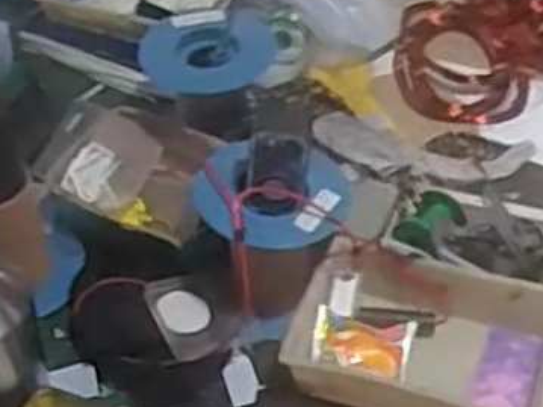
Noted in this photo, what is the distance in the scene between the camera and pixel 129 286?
3.656 ft

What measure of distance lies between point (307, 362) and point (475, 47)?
1.929 feet

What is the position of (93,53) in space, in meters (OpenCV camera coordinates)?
(-0.236, -0.198, 1.413)

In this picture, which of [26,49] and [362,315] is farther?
[26,49]

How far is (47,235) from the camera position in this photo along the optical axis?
1208 mm

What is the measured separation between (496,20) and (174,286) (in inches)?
24.33

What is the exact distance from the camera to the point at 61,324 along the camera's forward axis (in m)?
1.12

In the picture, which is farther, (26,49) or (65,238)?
(26,49)

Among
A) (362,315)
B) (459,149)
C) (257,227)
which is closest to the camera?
(257,227)

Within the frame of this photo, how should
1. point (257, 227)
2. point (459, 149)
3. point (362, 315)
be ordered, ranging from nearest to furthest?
point (257, 227)
point (362, 315)
point (459, 149)

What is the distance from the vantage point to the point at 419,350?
3.604 feet

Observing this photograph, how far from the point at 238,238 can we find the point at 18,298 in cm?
21.1

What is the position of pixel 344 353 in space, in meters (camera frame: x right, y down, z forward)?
(0.069, 0.143, 1.030)

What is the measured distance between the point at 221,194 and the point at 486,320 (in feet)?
0.99

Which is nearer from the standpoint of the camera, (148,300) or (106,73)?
(148,300)

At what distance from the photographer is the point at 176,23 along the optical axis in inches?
50.52

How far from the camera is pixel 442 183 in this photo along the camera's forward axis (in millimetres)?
1220

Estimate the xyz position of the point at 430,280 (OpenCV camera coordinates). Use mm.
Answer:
(162, 79, 1100)

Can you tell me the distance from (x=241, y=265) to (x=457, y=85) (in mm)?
474

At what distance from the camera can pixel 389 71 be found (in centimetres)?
141.0

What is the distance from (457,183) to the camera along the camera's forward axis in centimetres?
123.6

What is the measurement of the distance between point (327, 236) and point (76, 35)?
545mm

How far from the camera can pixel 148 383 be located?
3.546 ft
